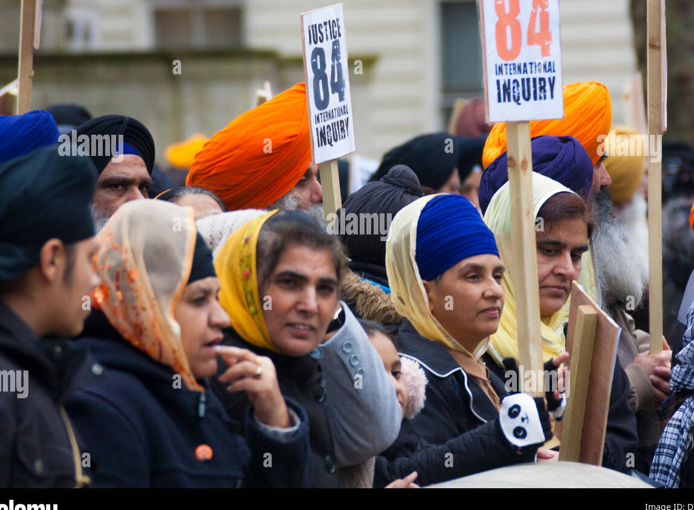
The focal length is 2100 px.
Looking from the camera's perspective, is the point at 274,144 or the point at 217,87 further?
the point at 217,87

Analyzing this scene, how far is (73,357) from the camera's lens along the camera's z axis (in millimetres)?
4445

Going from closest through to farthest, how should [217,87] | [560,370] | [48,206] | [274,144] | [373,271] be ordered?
[48,206] → [560,370] → [373,271] → [274,144] → [217,87]

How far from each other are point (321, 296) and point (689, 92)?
12.7m

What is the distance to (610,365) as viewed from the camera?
19.7ft

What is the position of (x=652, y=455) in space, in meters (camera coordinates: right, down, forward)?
(1.13, 0.74, 7.75)

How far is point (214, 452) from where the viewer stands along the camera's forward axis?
4.85 meters

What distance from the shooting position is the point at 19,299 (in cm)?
438

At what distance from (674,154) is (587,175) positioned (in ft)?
15.6

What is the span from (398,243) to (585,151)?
2.49 meters

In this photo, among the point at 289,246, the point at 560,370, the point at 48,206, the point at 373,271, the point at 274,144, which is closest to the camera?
the point at 48,206

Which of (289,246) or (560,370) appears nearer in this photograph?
(289,246)

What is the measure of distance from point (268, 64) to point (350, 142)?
1876cm

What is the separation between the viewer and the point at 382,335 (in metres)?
6.11

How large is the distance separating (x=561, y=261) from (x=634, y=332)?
1.54 metres

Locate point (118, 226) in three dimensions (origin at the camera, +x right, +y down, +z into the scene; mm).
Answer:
(-521, -65, 4796)

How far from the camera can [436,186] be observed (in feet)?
36.1

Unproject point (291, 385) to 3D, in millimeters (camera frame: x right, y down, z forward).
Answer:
(-143, 335, 5392)

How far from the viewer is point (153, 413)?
4683 mm

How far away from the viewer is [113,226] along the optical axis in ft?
15.8

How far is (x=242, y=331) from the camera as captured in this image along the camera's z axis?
540 cm

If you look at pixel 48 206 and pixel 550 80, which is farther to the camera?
pixel 550 80

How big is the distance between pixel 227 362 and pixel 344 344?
1.24 feet
